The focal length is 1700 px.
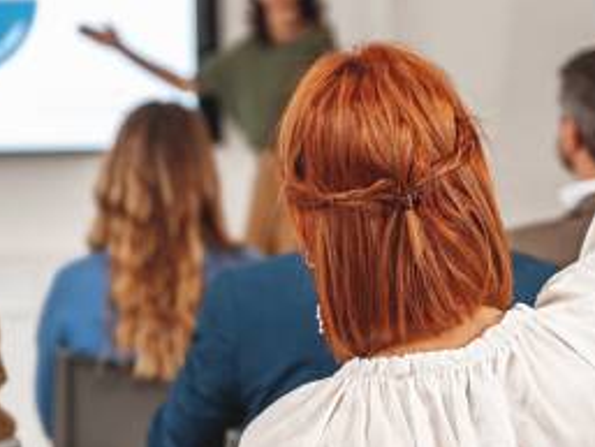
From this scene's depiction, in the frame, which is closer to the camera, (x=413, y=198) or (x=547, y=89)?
(x=413, y=198)

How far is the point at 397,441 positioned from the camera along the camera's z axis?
161cm

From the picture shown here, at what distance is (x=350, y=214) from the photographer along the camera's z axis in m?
1.65

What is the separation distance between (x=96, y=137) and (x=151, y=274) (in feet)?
7.47

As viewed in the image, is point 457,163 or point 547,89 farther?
point 547,89

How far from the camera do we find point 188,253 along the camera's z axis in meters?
3.25

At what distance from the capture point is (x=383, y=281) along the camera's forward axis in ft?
5.43

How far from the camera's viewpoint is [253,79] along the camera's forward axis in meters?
5.30

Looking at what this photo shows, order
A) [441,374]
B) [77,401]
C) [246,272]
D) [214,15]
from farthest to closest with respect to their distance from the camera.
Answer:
1. [214,15]
2. [77,401]
3. [246,272]
4. [441,374]

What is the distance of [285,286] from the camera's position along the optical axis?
2.33 metres

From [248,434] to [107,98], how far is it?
3.80 metres

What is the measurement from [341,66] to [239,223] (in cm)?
395

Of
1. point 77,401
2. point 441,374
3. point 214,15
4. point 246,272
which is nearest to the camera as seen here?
point 441,374

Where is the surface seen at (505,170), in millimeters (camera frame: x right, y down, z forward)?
(700, -179, 5748)

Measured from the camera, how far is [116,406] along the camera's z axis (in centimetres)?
311

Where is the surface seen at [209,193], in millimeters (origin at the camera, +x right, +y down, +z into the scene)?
(-170, -58, 3275)

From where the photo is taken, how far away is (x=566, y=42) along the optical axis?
18.7 ft

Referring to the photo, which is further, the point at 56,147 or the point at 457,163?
the point at 56,147

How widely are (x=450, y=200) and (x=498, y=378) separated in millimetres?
178

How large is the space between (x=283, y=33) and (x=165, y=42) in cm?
39

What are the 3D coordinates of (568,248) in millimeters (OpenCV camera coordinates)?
(482, 45, 3051)

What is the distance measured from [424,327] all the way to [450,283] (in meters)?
0.05

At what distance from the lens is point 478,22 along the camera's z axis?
5.66 metres
